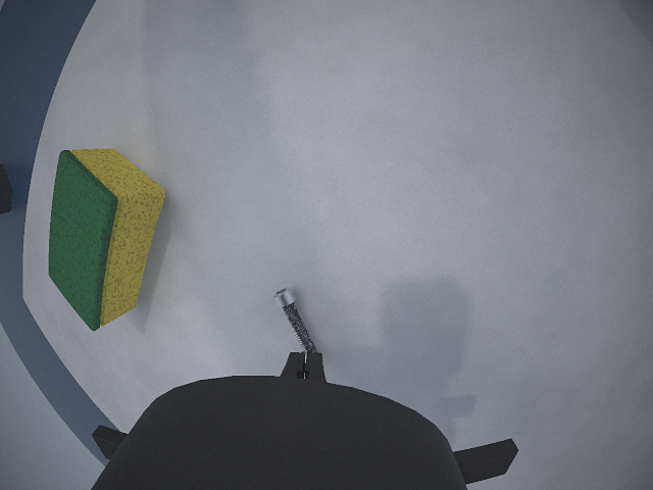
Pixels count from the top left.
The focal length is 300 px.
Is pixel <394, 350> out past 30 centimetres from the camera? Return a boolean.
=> false
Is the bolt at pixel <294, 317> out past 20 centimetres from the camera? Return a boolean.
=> false
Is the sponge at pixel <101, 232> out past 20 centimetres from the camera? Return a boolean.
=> false
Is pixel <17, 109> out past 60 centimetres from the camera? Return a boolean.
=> true
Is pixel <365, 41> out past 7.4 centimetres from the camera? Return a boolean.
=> true
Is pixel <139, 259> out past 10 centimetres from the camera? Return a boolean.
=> true
